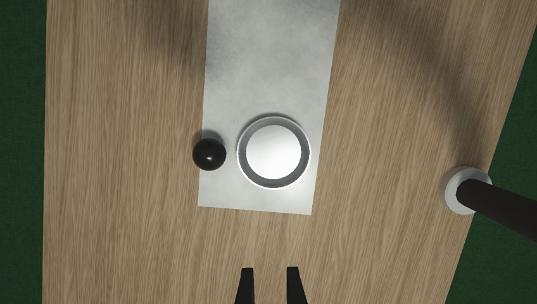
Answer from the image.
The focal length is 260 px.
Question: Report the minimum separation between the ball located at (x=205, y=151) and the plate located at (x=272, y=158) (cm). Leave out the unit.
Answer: 2

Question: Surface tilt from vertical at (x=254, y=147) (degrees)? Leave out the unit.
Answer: 90

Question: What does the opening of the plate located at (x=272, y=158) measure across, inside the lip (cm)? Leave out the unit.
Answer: 12

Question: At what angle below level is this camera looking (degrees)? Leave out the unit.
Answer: 79

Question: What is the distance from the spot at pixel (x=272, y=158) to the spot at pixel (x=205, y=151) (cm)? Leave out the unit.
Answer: 12

